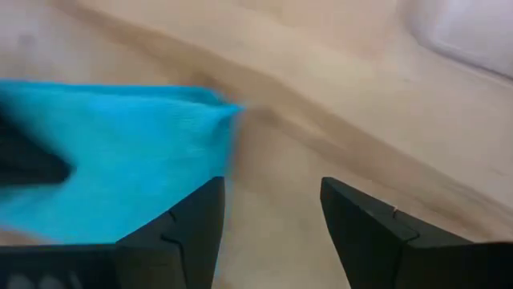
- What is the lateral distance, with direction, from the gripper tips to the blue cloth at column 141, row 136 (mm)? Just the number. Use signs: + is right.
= -80
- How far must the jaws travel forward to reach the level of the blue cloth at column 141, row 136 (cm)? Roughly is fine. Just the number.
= 5
